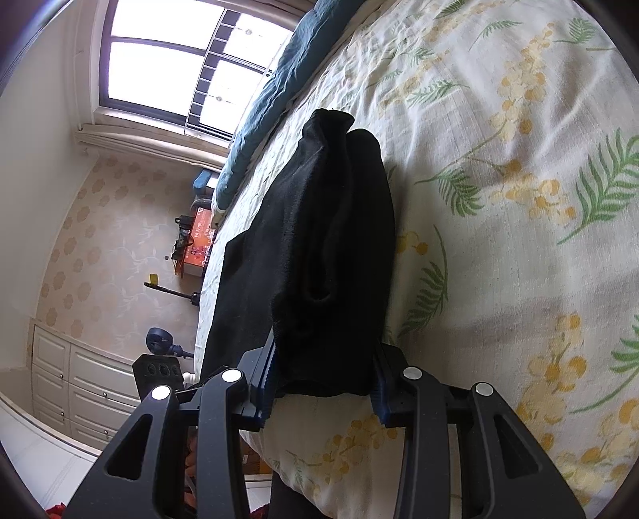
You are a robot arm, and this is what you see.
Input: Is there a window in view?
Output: Yes, there is.
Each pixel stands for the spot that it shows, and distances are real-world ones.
Input: Can you estimate how far the spot at <492, 195> is from the spot at <353, 236>? Answer in a sentence.
Output: A string stretched from the spot at <353, 236> to the spot at <492, 195> would measure 7.0cm.
Input: Please determine how far apart the bed cover located at <499, 199> and the pants located at <319, 239> are. Answer in a sentence.
Output: The distance separating the bed cover located at <499, 199> and the pants located at <319, 239> is roughly 8.4cm.
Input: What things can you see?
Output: A bed with a leaf-and-flower cover, folded black clothing, a blue cover, a window, curtains, pale drawers, a red-orange box and a black gripper.
Input: Range to the bed cover located at <499, 199>? Answer in a sentence.
Output: From the viewpoint of this photo, the bed cover located at <499, 199> is 8.6cm away.
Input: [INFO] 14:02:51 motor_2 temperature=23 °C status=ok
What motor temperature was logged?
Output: The logged temperature of motor_2 was 23 °C.
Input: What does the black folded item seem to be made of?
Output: It seems to be made of soft fabric.
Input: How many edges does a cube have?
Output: A cube has 12 edges.
